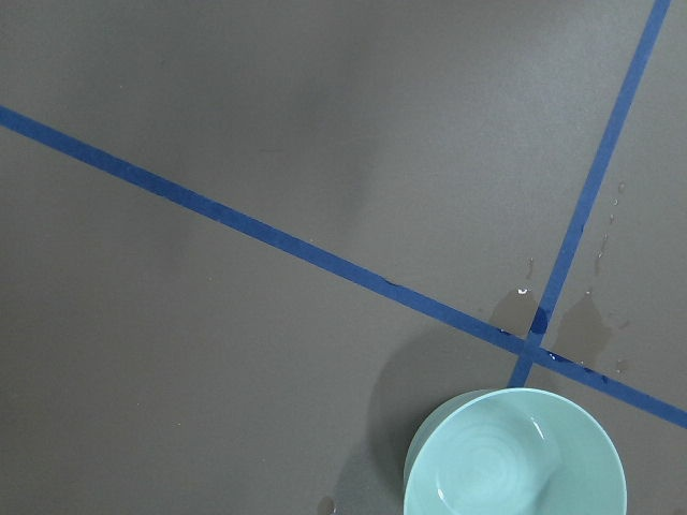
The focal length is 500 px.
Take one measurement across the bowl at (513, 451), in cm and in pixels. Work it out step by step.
Real size: about 10.8 cm
Edges: (408, 451), (615, 451)
Apparent size = 615 - 408 = 207 px
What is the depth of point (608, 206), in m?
0.310
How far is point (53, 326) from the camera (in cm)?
27.5
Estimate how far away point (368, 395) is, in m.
0.292
